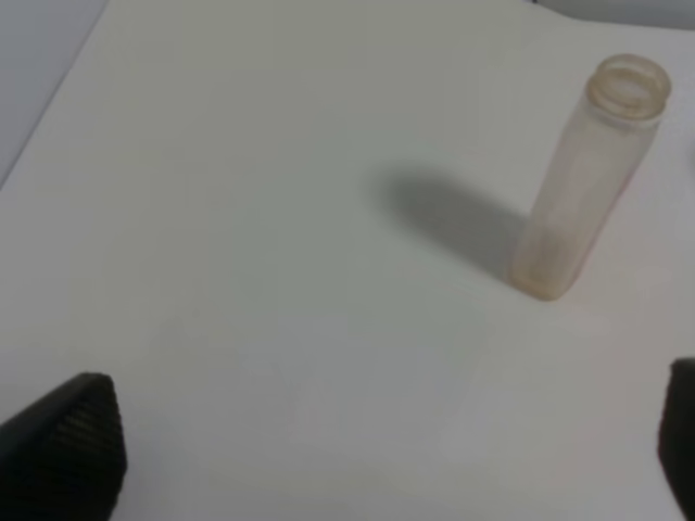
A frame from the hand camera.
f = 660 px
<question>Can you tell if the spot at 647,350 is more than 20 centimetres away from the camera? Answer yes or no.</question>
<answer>Yes.</answer>
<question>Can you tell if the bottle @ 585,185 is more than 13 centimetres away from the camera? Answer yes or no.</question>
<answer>Yes.</answer>
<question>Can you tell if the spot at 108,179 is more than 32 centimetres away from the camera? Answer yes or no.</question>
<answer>Yes.</answer>
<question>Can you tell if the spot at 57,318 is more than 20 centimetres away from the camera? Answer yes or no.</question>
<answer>Yes.</answer>
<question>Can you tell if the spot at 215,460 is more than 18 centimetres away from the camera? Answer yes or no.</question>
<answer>Yes.</answer>
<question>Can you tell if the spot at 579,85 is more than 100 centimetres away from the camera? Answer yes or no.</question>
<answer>No.</answer>
